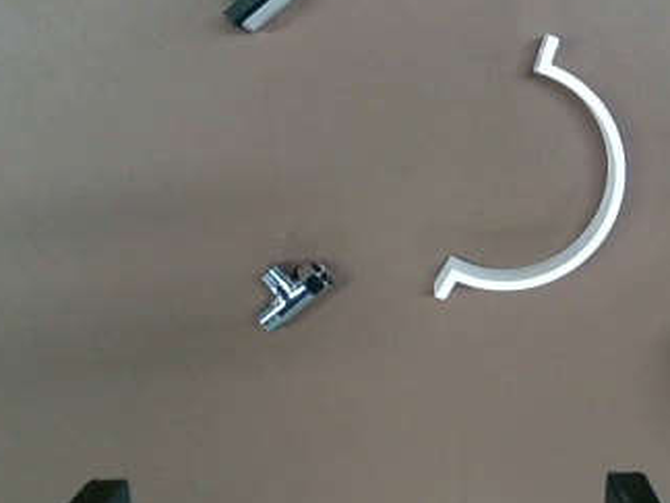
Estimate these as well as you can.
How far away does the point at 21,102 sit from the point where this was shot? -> The camera is separated from the point at 21,102 by 57.3 cm.
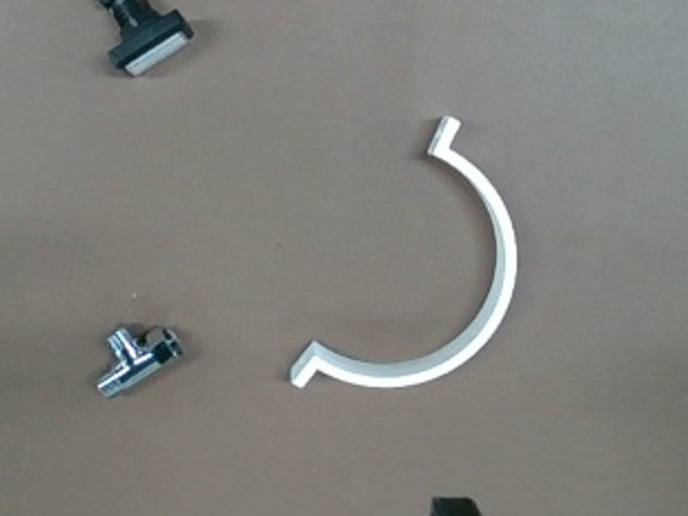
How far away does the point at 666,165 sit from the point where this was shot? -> The camera is separated from the point at 666,165 by 56.8 cm.
